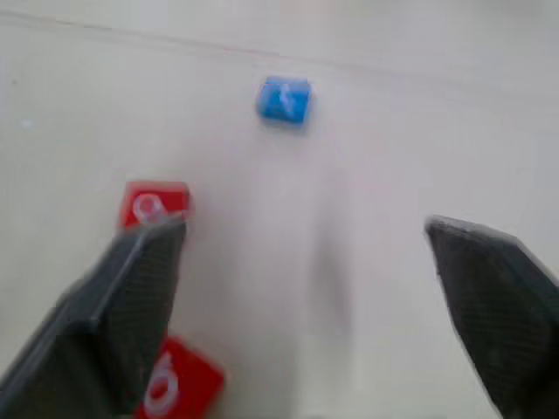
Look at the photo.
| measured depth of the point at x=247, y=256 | 162 millimeters. |
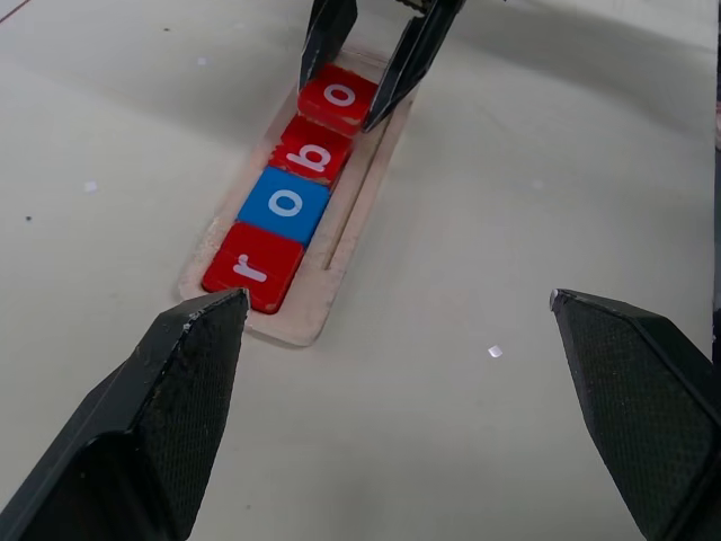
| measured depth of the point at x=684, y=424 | 61 millimeters. |
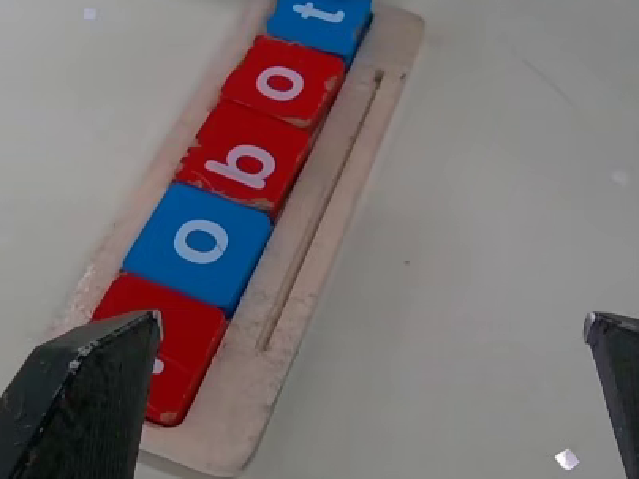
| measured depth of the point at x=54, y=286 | 169 millimeters. |
